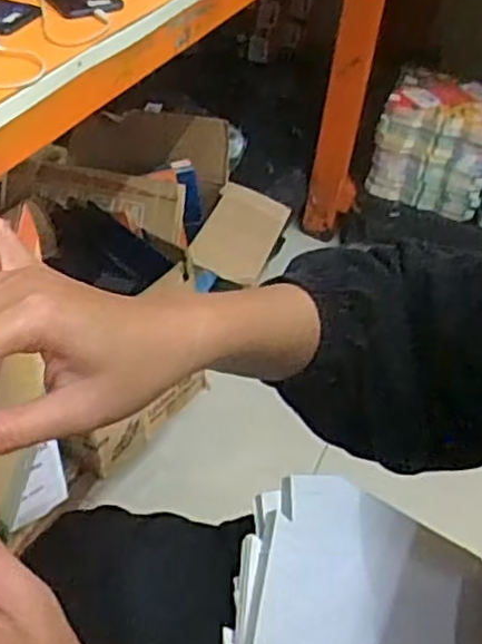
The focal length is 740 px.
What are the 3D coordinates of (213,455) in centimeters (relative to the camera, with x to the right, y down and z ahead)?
(-1.9, 8.0, 48.8)

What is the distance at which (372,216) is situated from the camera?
5.934ft

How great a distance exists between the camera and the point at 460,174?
162.8 centimetres

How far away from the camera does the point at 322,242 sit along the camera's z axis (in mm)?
1856

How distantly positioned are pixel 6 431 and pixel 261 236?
3.692 feet

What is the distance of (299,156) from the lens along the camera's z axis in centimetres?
186.8

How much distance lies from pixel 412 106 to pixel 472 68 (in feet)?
1.036

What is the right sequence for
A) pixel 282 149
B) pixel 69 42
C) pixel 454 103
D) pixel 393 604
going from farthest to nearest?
1. pixel 282 149
2. pixel 454 103
3. pixel 69 42
4. pixel 393 604

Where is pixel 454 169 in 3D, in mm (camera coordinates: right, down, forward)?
(454, -330, 1623)

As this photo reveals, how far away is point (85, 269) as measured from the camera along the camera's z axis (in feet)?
4.024

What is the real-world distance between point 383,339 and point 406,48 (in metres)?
1.470

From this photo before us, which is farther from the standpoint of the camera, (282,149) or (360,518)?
(282,149)

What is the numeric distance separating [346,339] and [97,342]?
0.535 ft

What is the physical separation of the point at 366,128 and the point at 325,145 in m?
0.137

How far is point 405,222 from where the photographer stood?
1777 millimetres

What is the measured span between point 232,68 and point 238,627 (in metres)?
2.087

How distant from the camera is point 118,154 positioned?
5.049 ft

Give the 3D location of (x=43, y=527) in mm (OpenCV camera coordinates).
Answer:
(-122, 123, 472)

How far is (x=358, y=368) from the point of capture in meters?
0.426

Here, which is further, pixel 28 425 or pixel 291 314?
pixel 291 314

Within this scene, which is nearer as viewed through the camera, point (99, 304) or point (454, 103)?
point (99, 304)

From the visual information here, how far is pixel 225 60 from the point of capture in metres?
2.210

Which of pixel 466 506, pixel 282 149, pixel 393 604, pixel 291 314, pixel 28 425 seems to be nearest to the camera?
pixel 28 425
